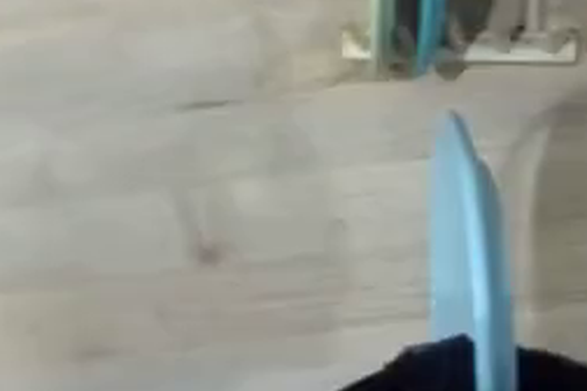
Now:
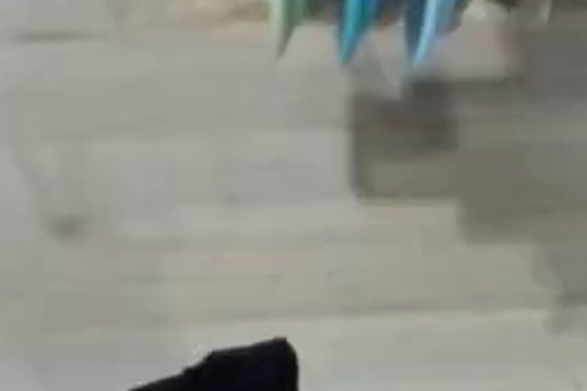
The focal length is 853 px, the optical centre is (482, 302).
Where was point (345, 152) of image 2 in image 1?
[425, 179]
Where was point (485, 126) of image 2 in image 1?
[534, 149]
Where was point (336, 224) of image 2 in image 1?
[419, 238]
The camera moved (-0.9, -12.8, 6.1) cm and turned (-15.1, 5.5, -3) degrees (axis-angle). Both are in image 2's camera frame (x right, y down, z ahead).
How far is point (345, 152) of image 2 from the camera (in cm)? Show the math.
Same point in image 1: (425, 179)
Lens distortion: small
Without the rotation = (425, 179) rotated by (15.1, -5.5, 3) degrees = (347, -74)
Parallax in y = -74 - 152 = -226 px
Pixels from centre = -74 - 302 = -376 px
Depth = (focal length × move down - pixels from centre × move ahead) / parallax = (853 × (-12.8) - (-376) × 6.1) / (-226) = (-10918.4 - (-2293.6)) / (-226) = -8624.8 / (-226) = 38.2 cm
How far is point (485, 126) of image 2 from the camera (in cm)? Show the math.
Same point in image 1: (534, 149)
Lens distortion: small
Without the rotation = (534, 149) rotated by (15.1, -5.5, 3) degrees = (467, -99)
Parallax in y = -99 - 126 = -225 px
Pixels from centre = -99 - 302 = -401 px
Depth = (focal length × move down - pixels from centre × move ahead) / parallax = (853 × (-12.8) - (-401) × 6.1) / (-225) = (-10918.4 - (-2446.1)) / (-225) = -8472.3 / (-225) = 37.7 cm
